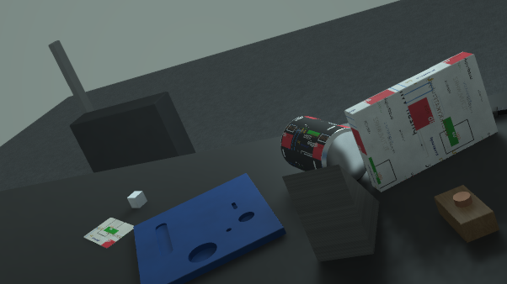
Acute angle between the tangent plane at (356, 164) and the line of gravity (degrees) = 0
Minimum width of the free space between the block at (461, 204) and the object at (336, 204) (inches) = 2.6
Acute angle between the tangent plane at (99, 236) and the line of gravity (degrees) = 90
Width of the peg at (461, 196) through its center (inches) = 0.6
